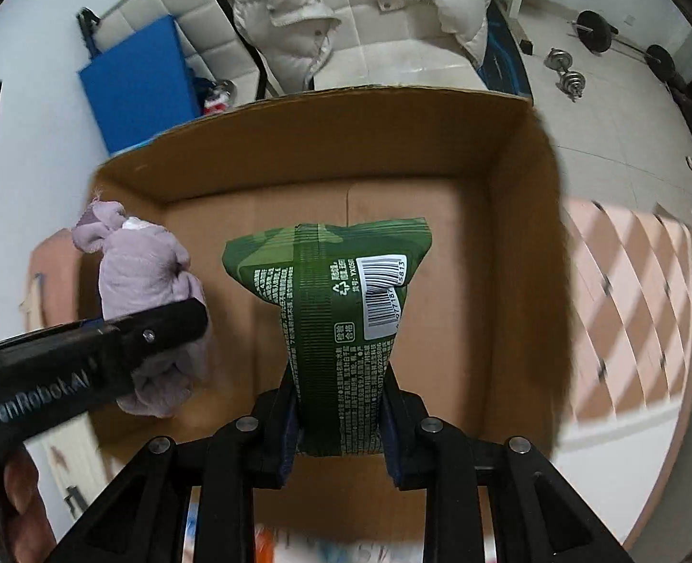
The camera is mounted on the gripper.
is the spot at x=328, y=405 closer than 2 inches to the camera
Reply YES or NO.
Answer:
NO
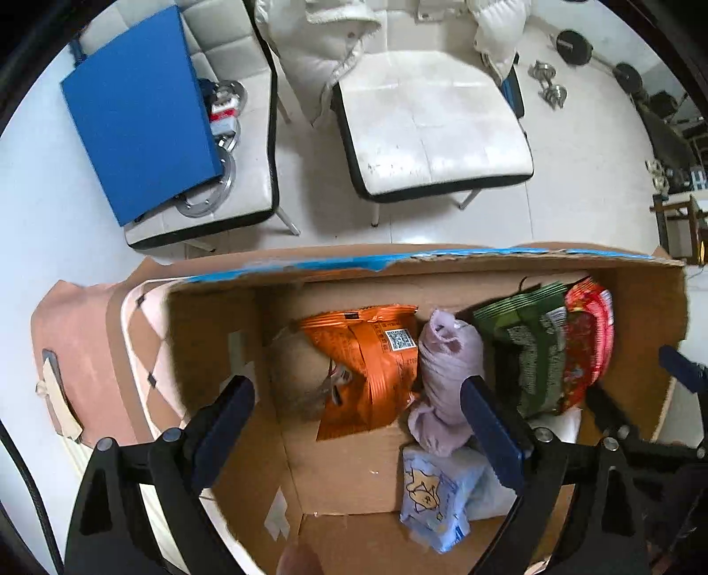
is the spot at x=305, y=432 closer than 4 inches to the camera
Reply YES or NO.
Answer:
NO
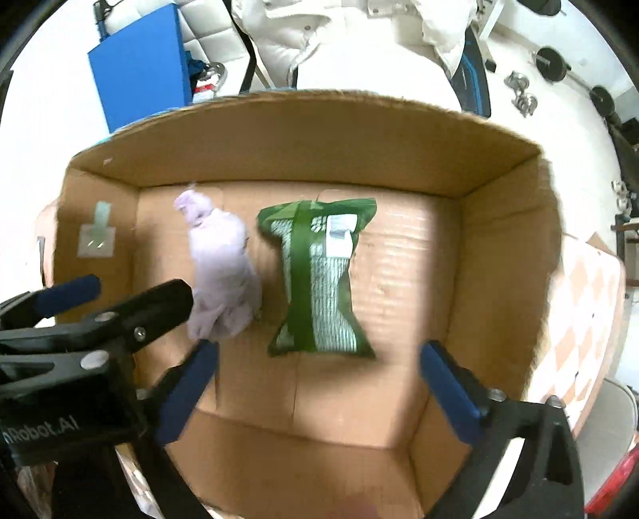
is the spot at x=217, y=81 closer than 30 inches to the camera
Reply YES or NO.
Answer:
YES
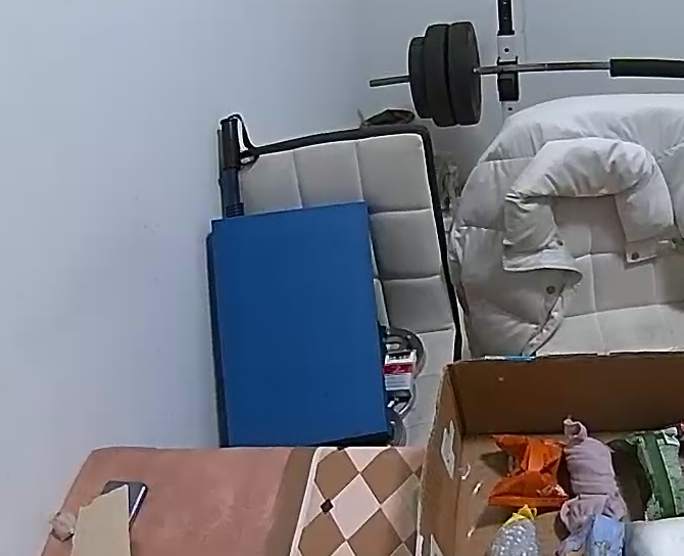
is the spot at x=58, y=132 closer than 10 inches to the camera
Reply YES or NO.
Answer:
NO
